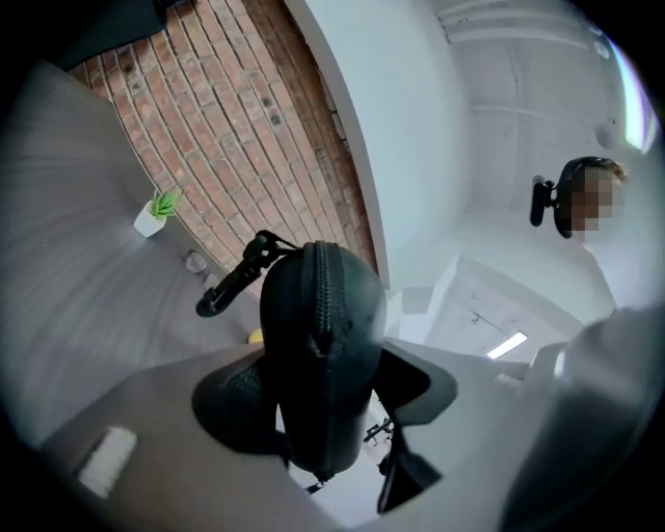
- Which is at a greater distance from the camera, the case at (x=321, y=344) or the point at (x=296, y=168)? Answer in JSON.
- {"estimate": "point at (x=296, y=168)"}
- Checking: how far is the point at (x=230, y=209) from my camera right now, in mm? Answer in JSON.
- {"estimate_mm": 460}
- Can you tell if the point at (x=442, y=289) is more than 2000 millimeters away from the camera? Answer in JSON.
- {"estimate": false}
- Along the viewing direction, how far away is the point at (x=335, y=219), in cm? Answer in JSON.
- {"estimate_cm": 71}
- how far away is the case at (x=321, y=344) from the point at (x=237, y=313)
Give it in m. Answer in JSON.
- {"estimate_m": 0.45}
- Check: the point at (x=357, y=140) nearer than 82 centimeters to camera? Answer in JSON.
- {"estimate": true}
